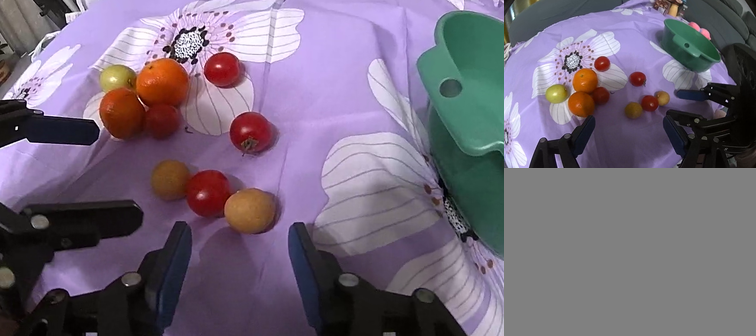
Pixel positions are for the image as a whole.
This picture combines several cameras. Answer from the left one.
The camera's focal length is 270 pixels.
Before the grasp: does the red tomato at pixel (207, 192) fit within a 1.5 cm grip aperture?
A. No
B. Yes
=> A
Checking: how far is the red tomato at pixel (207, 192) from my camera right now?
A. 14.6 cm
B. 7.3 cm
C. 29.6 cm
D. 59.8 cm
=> A
